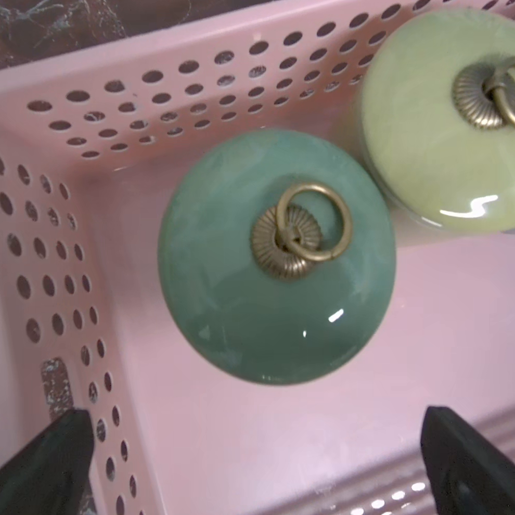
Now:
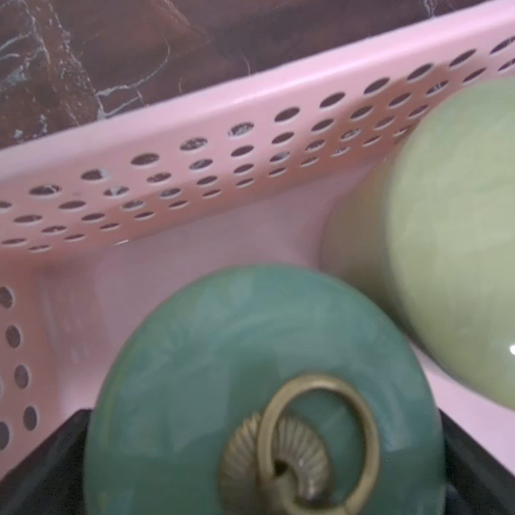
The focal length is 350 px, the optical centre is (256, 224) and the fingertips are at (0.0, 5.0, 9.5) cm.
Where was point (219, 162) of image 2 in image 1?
[239, 81]
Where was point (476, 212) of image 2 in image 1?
[419, 90]
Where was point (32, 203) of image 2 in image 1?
[101, 100]
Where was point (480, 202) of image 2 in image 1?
[422, 84]
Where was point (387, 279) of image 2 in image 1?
[361, 142]
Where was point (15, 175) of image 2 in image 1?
[96, 68]
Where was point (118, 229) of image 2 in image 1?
[153, 145]
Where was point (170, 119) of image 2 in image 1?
[207, 32]
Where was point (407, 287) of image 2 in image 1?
[373, 142]
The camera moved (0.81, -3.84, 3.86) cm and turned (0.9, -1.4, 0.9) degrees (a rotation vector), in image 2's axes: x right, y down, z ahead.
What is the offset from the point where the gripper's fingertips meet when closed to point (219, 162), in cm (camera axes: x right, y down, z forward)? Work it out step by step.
Same point in image 1: (239, 81)
Lens distortion: small, but non-square pixels can throw off triangulation
Estimated depth ≈ 12.1 cm
Right of the camera = (x − centre x) × depth / focal length = (219 − 256) × 12.1 / 350 = -1.3 cm
Down from the camera = (y − centre y) × depth / focal length = (162 − 224) × 12.1 / 350 = -2.1 cm
From the fingertips = (right, down, depth) − fingertips = (-1.3, -2.1, 12.1) − (0.0, 5.0, 9.5) = (-1.3, -7.1, 2.6) cm
Between the fingers? no
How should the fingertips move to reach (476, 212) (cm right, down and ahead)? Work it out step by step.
Same point in image 1: (419, 90)
Lens distortion: small, but non-square pixels can throw off triangulation
Estimated depth ≈ 7.7 cm
Right of the camera = (x − centre x) × depth / focal length = (476 − 256) × 7.7 / 350 = 4.8 cm
Down from the camera = (y − centre y) × depth / focal length = (212 − 224) × 7.7 / 350 = -0.3 cm
From the fingertips = (right, down, depth) − fingertips = (4.8, -0.3, 7.7) − (0.0, 5.0, 9.5) = (4.8, -5.3, -1.8) cm
Between the fingers? no
